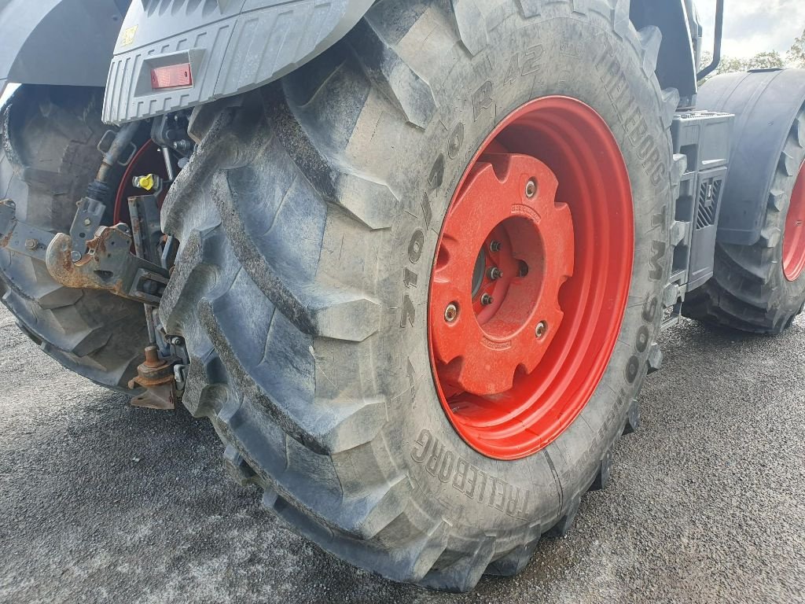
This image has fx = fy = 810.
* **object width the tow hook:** 18 centimetres
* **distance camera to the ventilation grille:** 372 centimetres
